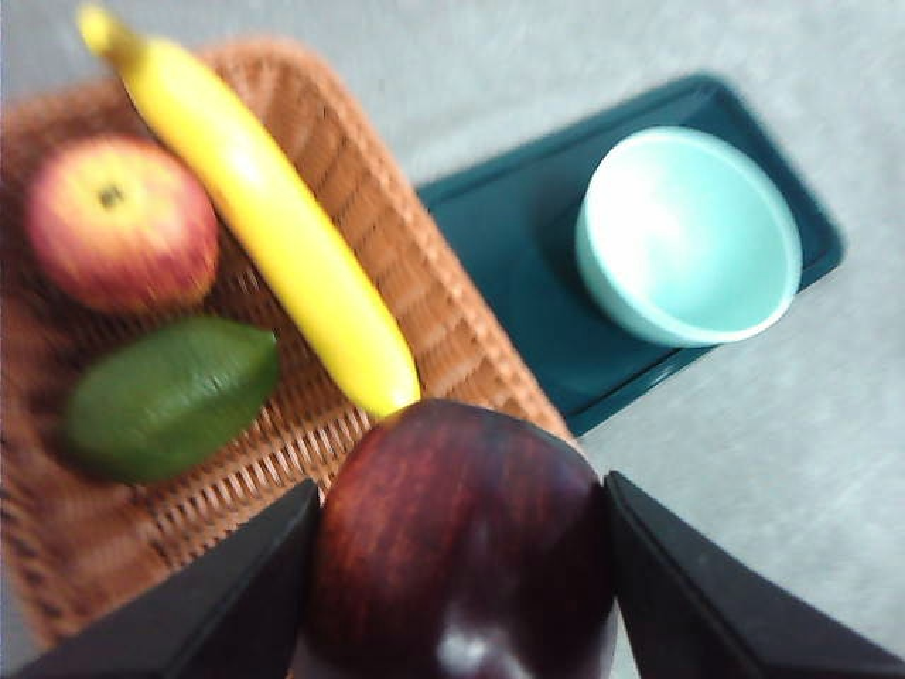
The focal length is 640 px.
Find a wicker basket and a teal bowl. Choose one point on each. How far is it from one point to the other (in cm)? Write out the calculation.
Wicker basket: pixel (89, 543), depth ≈ 23.8 cm
Teal bowl: pixel (689, 244), depth ≈ 38.7 cm
Difference in the image plane ≈ 30.4 cm
Depth difference = 38.7 - 23.8 = 14.9 cm
Total distance = sqrt(difference in the image plane^2 + depth difference^2) = sqrt(30.4^2 + 14.9^2) = 33.9 cm
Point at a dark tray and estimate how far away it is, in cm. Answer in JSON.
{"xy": [506, 211], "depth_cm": 37.6}
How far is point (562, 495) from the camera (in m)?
0.10
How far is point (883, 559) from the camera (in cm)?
36.5
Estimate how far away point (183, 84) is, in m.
0.26
